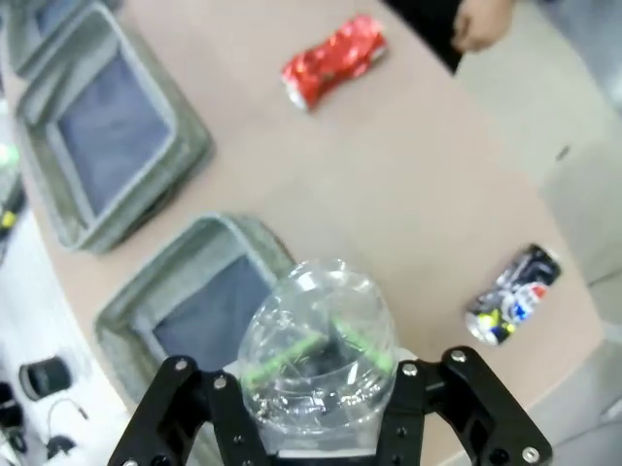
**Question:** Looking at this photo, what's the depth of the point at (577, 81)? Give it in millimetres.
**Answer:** I'd estimate 1144 millimetres.

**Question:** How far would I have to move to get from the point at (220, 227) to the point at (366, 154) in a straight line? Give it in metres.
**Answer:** About 0.176 metres, straight-line.

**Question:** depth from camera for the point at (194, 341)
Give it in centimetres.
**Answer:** Approximately 39.7 centimetres.

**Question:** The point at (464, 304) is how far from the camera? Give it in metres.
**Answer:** It's about 0.360 metres away.

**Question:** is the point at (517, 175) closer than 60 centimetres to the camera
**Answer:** Yes

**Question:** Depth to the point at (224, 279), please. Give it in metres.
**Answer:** About 0.393 metres.

